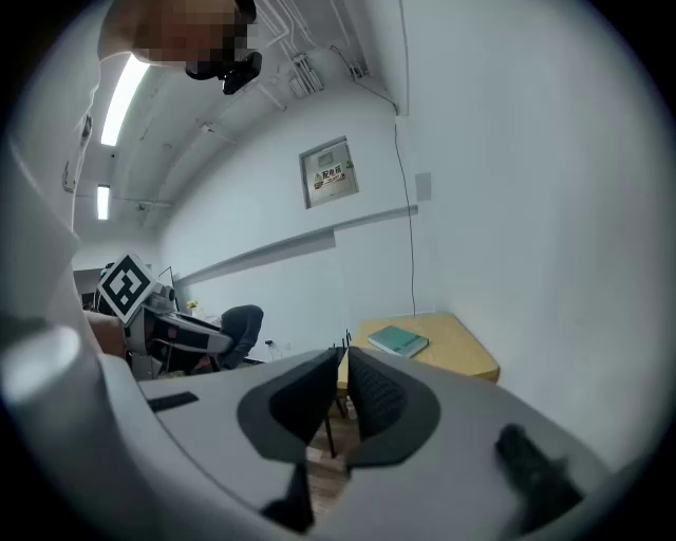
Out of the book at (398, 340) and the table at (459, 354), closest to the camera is the table.
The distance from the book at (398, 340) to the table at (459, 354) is 27.4 centimetres.
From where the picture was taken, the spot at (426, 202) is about 100.9 centimetres away.
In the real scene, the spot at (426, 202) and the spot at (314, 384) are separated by 124.3 centimetres, point to point.
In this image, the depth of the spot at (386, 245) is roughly 117.1 centimetres.
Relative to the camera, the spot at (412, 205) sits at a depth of 105.0 centimetres.
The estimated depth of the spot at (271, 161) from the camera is 141.3 centimetres.
